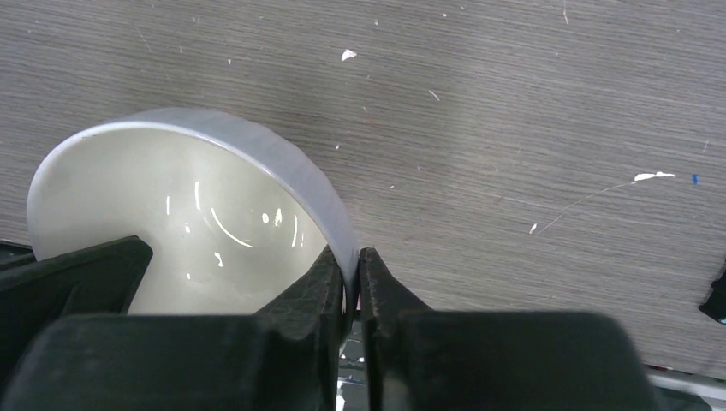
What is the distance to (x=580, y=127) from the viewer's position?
256 millimetres

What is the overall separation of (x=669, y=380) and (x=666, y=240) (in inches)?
5.07

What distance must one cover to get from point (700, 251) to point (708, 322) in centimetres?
6.4

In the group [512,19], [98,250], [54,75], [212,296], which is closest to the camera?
[98,250]

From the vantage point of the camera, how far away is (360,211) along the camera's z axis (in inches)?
11.09

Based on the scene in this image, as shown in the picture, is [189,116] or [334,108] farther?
[334,108]

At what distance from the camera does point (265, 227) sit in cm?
15.9

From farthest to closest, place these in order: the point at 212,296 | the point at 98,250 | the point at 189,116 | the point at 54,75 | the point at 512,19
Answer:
the point at 54,75 → the point at 512,19 → the point at 212,296 → the point at 98,250 → the point at 189,116

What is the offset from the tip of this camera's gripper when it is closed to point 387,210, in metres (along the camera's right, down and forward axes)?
(0.025, -0.018, 0.131)

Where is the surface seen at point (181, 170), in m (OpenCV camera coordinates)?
(-0.070, -0.016, 0.146)

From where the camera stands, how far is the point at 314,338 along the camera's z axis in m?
0.066

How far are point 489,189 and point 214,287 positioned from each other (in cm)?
19.9

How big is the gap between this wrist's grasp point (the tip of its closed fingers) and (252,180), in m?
0.051

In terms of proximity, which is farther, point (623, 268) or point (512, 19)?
point (623, 268)

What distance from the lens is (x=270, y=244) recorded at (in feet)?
0.530

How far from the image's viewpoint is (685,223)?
271 mm

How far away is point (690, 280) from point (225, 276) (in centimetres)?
33.8

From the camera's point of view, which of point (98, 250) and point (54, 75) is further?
point (54, 75)

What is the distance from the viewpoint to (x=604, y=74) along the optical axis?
0.246 meters

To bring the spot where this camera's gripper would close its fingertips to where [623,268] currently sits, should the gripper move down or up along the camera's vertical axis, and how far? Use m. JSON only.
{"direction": "down", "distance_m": 0.027}

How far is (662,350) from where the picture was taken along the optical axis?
0.301 m

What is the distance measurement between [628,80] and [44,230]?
32.8cm

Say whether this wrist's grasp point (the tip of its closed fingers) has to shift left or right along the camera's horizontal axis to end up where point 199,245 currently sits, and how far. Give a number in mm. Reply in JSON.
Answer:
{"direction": "left", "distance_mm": 67}

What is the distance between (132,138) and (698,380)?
0.439m

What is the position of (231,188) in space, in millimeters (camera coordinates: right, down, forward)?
(-52, -9, 153)

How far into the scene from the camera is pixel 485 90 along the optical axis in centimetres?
25.3

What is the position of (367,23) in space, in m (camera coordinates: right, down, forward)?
(0.006, -0.124, 0.245)
